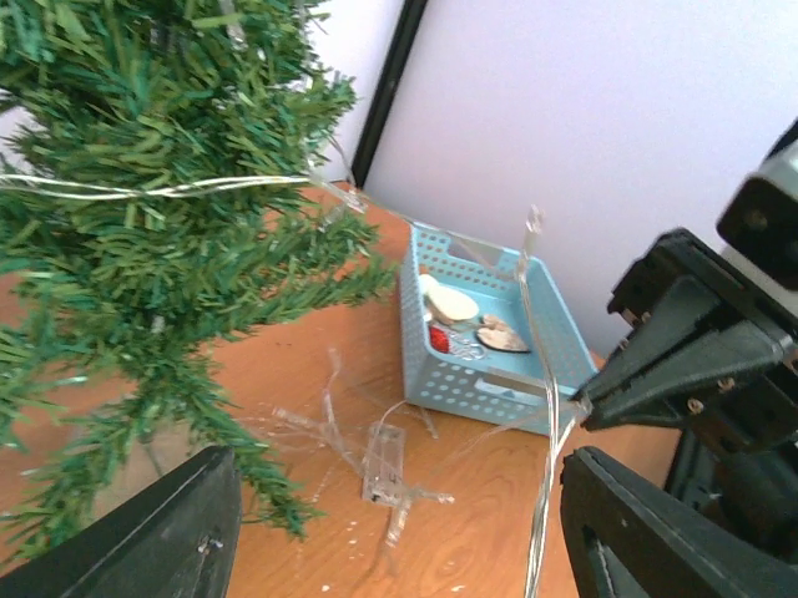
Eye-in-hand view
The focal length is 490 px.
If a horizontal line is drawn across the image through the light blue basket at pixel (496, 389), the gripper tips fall below it.
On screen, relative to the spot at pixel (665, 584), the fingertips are higher.
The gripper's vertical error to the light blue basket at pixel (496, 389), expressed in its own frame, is 219 millimetres down.
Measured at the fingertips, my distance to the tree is 131 millimetres.
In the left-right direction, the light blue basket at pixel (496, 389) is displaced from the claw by 98 millimetres to the right.
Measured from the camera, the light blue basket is 498 millimetres away.
